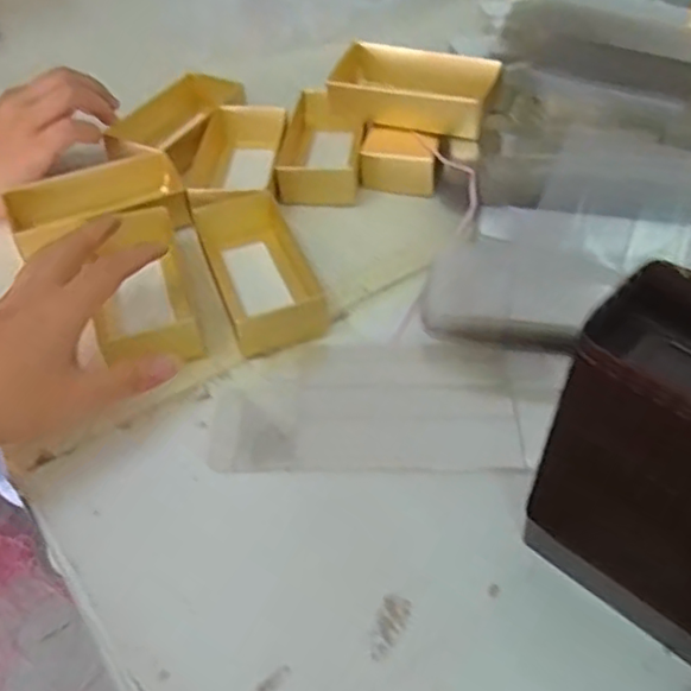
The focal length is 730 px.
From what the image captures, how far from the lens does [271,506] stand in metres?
0.359

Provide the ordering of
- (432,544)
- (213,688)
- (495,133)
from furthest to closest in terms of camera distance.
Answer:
(495,133), (432,544), (213,688)

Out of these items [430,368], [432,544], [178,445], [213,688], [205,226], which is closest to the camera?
[213,688]

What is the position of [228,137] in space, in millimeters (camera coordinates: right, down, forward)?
(-91, -162, 566)

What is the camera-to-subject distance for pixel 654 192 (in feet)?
1.458

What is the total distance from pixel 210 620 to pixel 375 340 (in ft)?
0.610

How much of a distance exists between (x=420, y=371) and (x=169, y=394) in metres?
0.143

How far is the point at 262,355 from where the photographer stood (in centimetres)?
42.6

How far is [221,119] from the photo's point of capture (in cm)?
55.9

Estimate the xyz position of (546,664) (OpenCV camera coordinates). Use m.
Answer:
(0.084, 0.132, 0.303)

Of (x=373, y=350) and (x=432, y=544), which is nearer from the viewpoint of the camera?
(x=432, y=544)

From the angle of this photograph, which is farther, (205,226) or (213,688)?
(205,226)

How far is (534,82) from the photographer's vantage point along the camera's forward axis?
0.558m

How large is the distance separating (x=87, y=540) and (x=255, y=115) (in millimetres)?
350

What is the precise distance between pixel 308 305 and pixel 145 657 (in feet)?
0.659

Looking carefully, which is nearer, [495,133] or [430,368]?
[430,368]

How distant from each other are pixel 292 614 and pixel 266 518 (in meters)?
0.050

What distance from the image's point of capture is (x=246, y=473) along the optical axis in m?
0.372

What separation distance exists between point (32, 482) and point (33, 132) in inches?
10.19

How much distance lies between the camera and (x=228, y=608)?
0.323 metres

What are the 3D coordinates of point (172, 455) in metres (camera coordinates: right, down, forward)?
(-0.090, 0.057, 0.380)

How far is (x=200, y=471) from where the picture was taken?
372 millimetres

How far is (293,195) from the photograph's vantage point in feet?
1.704
